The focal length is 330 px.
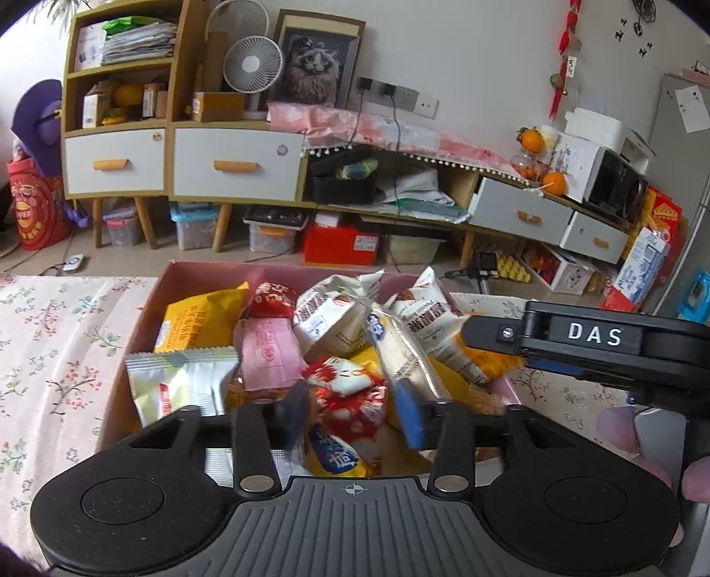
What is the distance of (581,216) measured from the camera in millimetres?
1085

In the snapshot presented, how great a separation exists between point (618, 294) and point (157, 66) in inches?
79.82

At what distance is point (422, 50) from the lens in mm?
927

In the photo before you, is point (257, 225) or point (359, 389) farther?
point (257, 225)

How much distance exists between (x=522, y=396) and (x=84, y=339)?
1.316ft

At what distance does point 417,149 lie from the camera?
2.959 feet

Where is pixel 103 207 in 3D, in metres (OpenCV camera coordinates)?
(-0.846, -0.337, 0.838)

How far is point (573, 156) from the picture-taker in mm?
1054

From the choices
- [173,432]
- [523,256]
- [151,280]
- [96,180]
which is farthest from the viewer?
[523,256]

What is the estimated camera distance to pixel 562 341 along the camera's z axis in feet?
0.351

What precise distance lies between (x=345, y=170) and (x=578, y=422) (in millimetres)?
826

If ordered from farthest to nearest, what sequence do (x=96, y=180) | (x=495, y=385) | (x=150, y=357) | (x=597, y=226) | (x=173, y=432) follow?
1. (x=597, y=226)
2. (x=96, y=180)
3. (x=495, y=385)
4. (x=150, y=357)
5. (x=173, y=432)

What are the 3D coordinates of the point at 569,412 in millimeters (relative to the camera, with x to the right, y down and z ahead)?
(211, 104, 266)

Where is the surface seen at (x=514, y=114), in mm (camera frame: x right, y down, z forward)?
(665, -805, 1099)

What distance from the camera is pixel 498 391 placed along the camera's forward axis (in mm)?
222

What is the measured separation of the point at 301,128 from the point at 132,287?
0.697 metres

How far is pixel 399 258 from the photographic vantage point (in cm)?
113.4

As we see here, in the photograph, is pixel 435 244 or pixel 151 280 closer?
pixel 151 280

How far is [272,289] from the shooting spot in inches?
10.42

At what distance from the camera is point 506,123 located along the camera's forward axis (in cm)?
111.9

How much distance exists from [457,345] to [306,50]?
43.24 inches

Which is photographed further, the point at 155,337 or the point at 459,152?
the point at 459,152

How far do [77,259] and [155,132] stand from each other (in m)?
0.482
